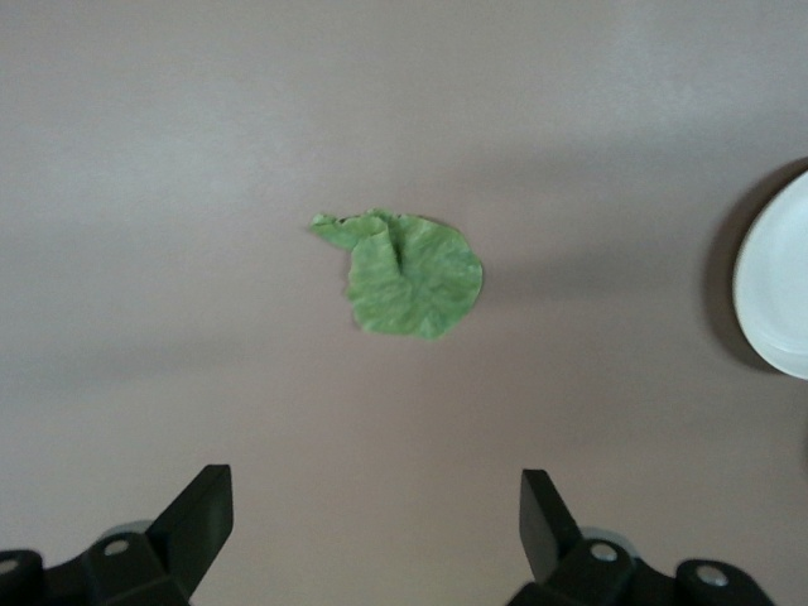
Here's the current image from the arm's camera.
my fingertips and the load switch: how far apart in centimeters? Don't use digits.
not found
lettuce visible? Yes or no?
yes
